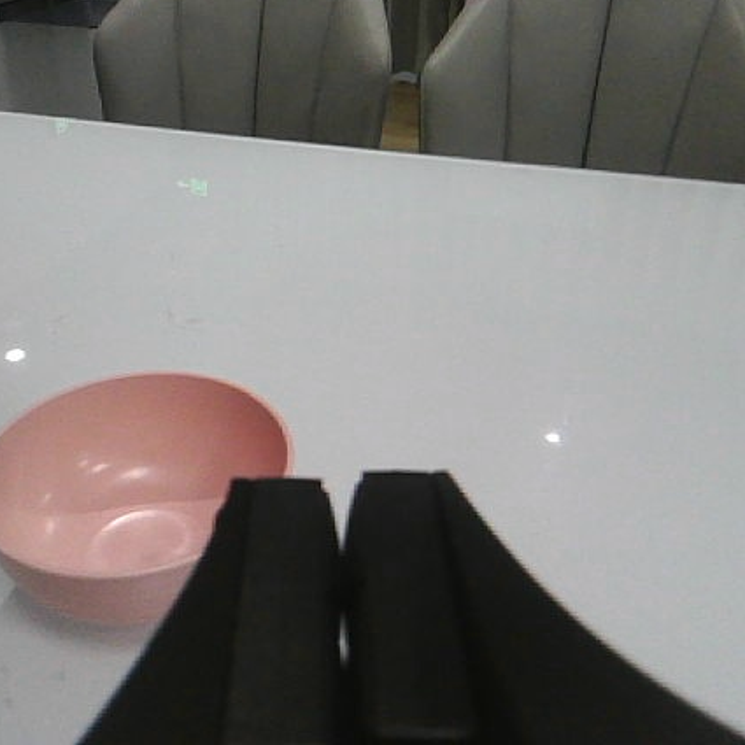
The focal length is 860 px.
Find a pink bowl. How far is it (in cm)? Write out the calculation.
Pixel: (99, 495)
Opposite edges: (23, 589), (209, 379)
Apparent size = √((209 − 23)² + (589 − 379)²) = 281 px
Actual size ≈ 13.0 cm
Distance from the camera = focal length × actual size / apparent size = 860 × 13.0 / 281 = 39.8 cm
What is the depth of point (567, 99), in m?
1.244
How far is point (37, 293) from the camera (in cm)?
61.9
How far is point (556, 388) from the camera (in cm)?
52.1
